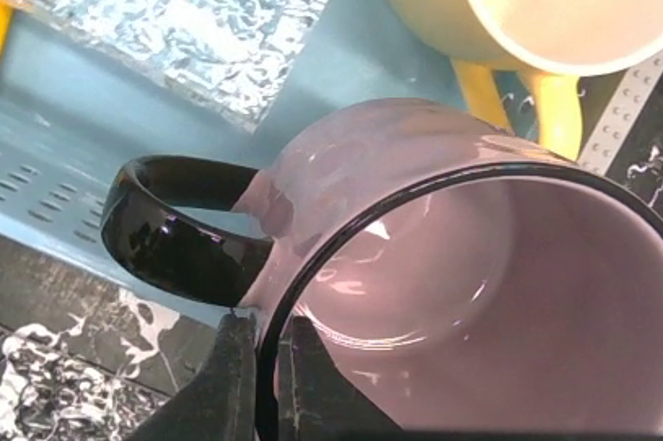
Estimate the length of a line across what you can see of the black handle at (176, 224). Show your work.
Real span: about 3.5 cm
Opposite edges: (105, 210), (269, 243)
Span in the image = sqrt((269 - 105)^2 + (243 - 210)^2) = 167 px
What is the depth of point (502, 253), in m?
0.19
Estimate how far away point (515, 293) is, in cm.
18.4
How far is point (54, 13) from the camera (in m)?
0.25
